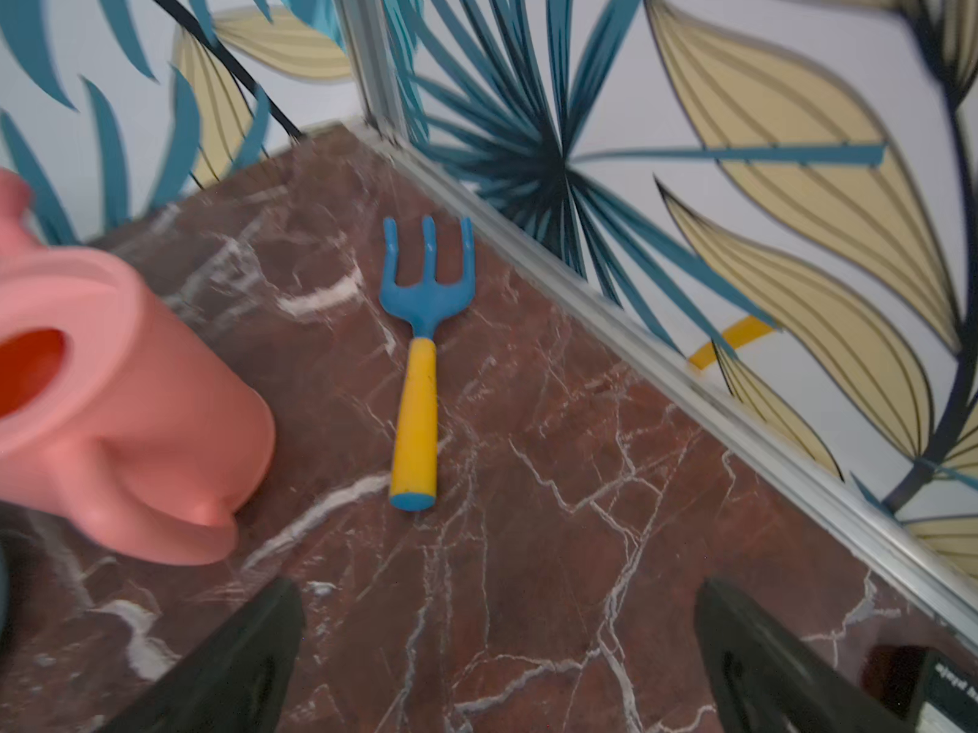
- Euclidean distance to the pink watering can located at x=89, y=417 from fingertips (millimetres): 163
